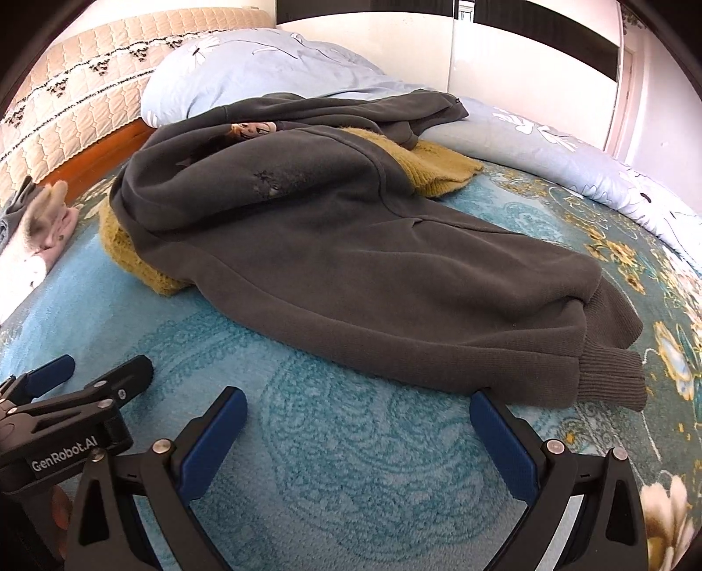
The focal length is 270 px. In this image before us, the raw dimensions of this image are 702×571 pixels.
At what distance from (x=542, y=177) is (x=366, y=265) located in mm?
376

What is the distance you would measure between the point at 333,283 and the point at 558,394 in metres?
0.126

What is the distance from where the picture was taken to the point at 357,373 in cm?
11.8

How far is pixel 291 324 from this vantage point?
0.125 m

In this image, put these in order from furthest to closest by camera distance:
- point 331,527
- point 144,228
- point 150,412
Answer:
point 144,228 → point 150,412 → point 331,527

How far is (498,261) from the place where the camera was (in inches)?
5.47

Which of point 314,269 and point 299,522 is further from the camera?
point 314,269

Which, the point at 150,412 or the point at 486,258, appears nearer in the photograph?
the point at 150,412

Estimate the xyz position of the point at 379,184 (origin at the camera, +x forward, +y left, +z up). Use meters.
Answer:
(0.172, -0.016, 0.087)

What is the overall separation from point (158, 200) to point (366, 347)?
0.491 feet

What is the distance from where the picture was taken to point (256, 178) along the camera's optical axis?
0.452ft

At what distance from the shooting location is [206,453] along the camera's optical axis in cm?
6.9

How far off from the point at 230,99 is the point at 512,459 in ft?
2.228

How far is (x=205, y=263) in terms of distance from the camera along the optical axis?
0.138 m

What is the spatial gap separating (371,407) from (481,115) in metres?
0.560

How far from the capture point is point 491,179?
0.275 m

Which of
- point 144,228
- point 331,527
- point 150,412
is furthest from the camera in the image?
point 144,228

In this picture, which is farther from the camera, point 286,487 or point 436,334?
point 436,334

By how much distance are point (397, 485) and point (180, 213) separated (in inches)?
7.06

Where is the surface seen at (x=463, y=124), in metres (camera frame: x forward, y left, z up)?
(0.332, -0.172, 0.296)

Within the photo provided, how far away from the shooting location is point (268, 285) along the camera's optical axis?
138 millimetres

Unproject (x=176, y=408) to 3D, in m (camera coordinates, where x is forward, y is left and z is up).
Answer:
(0.103, 0.087, -0.047)

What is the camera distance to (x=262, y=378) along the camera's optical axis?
11.6 centimetres
